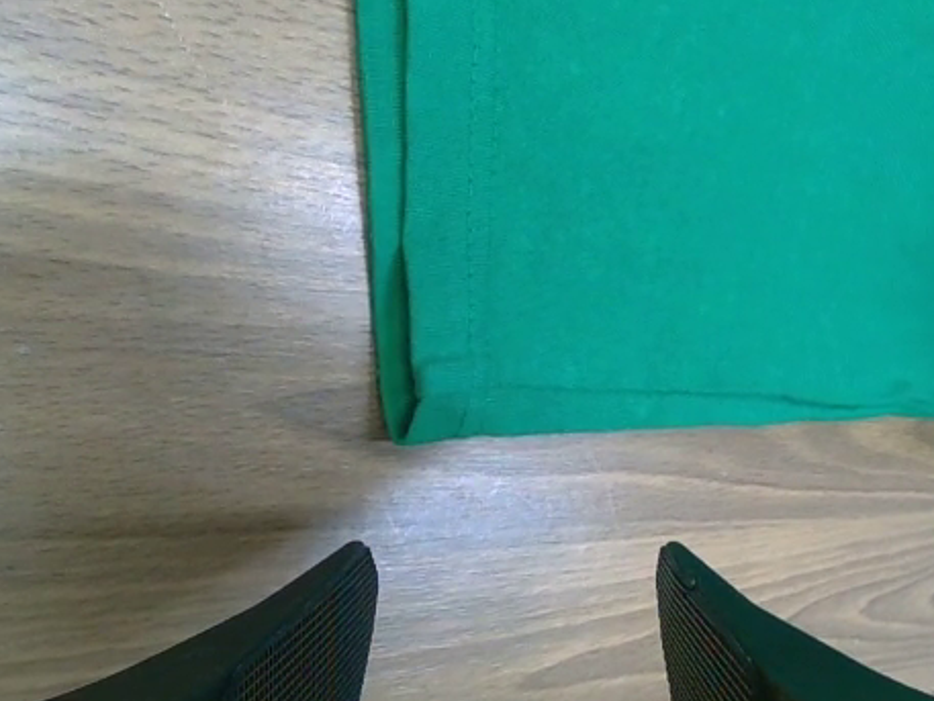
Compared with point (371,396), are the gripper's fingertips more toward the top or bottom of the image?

bottom

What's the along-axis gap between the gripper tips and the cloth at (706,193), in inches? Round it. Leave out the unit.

4

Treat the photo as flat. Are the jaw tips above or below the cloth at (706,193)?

below

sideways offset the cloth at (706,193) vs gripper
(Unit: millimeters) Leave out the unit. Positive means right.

46

